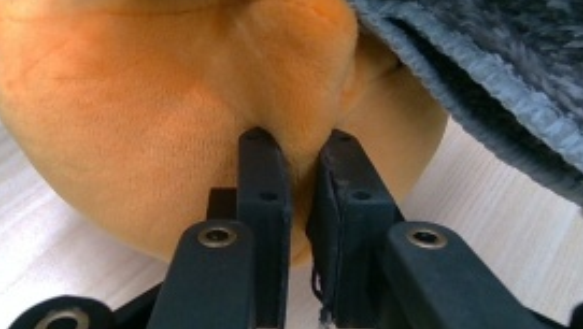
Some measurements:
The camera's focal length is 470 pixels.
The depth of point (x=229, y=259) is 2.6 inches.
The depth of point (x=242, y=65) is 3.6 inches.
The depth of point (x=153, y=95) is 3.9 inches.
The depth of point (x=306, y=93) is 3.5 inches.
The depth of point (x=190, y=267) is 2.6 inches.
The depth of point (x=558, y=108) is 3.5 inches.
